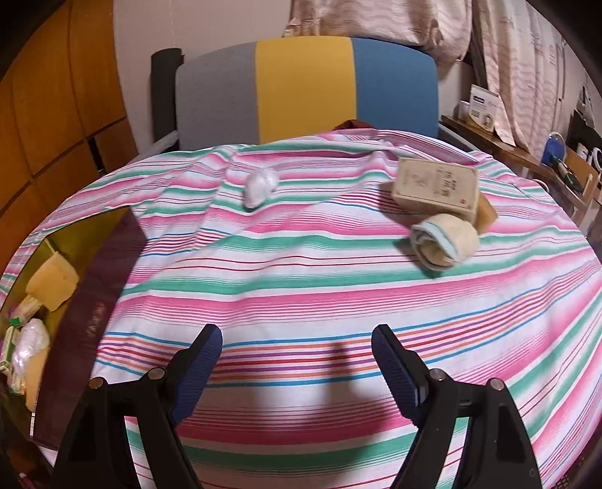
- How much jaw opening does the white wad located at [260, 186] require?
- 1.5 inches
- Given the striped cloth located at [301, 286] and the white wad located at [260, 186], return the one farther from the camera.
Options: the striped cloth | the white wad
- the white wad
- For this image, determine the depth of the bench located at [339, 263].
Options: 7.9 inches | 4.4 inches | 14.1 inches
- 7.9 inches
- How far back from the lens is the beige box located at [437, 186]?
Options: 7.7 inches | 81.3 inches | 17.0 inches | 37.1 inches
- 7.7 inches
